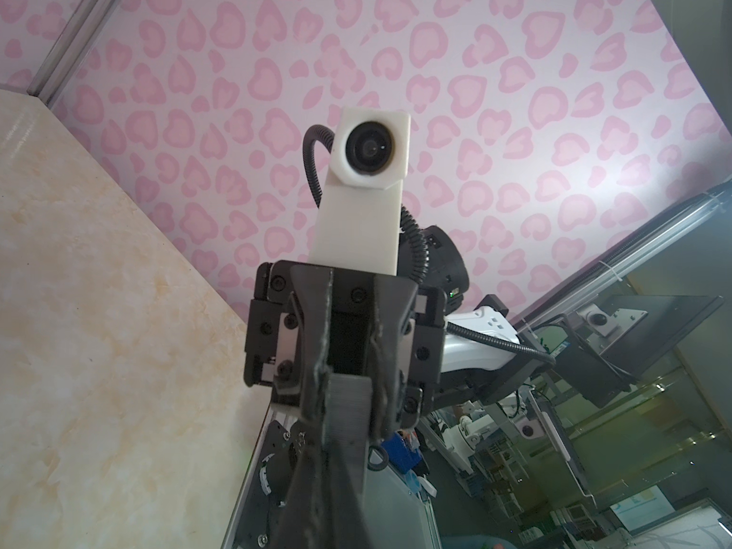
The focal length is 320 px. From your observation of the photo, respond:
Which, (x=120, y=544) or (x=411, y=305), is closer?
(x=411, y=305)

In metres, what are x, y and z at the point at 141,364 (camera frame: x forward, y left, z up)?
(0.404, 0.314, -0.118)

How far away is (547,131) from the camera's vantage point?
0.67 meters

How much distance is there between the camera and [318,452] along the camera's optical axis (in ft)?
0.28

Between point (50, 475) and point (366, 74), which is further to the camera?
point (366, 74)

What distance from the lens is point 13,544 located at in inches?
8.46

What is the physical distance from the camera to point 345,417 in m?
0.09

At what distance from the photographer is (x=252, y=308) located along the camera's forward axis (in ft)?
0.55

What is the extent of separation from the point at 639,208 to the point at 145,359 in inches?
36.86

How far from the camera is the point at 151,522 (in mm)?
308

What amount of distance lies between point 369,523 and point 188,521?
0.39 meters

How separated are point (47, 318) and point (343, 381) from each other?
1.461 feet

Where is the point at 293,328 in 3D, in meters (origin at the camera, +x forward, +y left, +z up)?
(0.150, 0.036, -0.024)

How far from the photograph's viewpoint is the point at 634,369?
0.60 meters

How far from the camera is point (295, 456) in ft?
1.48

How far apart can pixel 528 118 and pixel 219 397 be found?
736 millimetres

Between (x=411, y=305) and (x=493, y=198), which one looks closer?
(x=411, y=305)

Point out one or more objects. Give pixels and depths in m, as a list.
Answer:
- thin grey metal staple strip (346, 412): 0.090 m
